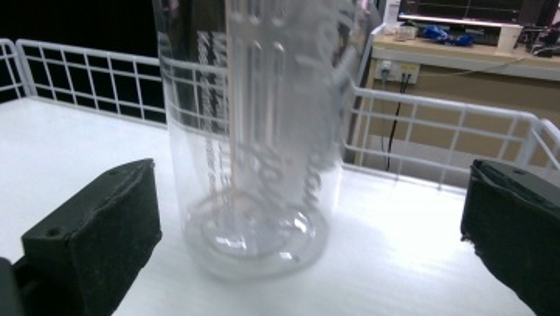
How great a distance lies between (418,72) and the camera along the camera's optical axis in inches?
54.79

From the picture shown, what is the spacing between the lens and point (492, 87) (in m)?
1.320

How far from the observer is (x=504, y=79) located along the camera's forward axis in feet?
4.244

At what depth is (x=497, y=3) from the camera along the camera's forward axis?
1.637m

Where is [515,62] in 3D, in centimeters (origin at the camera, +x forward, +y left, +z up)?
(125.2, -89.0, 36.0)

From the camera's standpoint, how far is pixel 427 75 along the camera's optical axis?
1387 mm

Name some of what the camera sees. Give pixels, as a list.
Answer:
- bottle [256,121]

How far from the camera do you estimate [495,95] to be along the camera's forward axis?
1.327 meters

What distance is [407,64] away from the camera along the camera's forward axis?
139.6 centimetres

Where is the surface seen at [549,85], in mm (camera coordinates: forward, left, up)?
(1250, -1017, 272)

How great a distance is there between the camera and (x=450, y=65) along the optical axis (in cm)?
133.2
